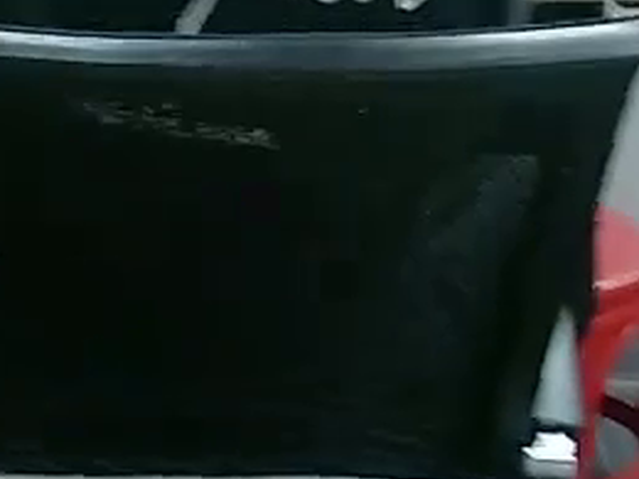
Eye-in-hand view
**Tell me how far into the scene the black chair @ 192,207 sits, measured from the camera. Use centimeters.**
About 53.8 centimeters.

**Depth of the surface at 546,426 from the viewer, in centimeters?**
Roughly 67.9 centimeters.

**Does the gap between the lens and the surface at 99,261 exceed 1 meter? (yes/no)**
no

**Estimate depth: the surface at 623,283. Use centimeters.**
123.9 centimeters from the camera.

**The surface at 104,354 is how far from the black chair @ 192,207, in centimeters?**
approx 14.5 centimeters

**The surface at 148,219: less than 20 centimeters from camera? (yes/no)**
no

